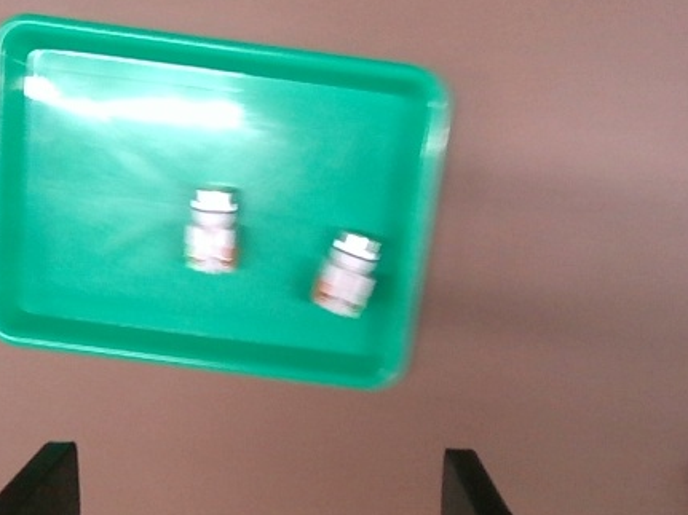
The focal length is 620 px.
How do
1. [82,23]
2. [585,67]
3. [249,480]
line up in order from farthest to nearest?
[249,480] > [585,67] > [82,23]

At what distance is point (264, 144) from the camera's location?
0.478 m

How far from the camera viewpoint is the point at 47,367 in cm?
49.9

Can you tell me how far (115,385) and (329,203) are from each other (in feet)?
0.769

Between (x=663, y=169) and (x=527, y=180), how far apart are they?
0.109 meters

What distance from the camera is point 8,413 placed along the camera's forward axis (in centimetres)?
50.4

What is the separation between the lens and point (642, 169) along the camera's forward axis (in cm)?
50.5

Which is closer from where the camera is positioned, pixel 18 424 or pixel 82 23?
pixel 82 23

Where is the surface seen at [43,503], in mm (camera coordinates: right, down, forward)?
(-64, 52, 127)

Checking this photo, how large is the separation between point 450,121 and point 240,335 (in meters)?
0.240

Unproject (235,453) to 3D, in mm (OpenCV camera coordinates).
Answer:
(-94, 168, 527)

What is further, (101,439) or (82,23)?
(101,439)

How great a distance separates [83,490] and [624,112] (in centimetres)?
54.6

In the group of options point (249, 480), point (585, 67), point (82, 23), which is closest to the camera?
point (82, 23)

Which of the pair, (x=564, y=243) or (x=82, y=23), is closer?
(x=82, y=23)

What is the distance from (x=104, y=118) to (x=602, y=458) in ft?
1.657

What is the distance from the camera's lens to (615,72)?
0.487 meters

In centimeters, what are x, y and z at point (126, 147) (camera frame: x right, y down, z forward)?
(-16.9, -8.6, 47.0)

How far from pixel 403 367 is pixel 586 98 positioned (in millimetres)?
258

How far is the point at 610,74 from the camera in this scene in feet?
1.598

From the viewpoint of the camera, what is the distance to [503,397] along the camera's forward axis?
0.536 m

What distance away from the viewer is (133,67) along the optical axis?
45.7 cm

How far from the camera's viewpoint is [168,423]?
0.517 metres
